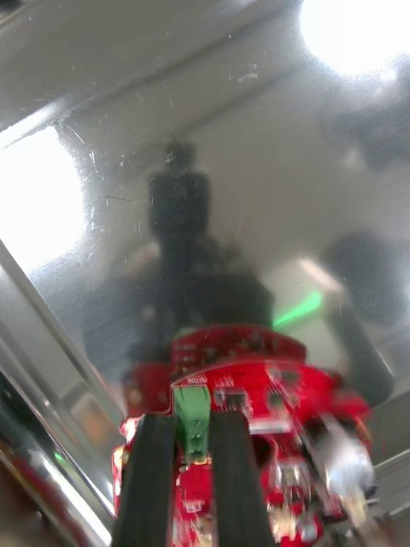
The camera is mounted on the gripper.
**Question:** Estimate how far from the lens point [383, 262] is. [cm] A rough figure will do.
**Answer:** 12 centimeters

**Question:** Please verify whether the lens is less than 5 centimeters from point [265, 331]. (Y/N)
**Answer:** N

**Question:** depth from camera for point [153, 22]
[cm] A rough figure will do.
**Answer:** 10 centimeters

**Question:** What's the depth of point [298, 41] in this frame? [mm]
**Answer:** 100 millimeters

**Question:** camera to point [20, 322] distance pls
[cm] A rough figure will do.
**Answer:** 11 centimeters

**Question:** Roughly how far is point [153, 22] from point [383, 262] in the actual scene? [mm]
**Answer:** 107 millimeters

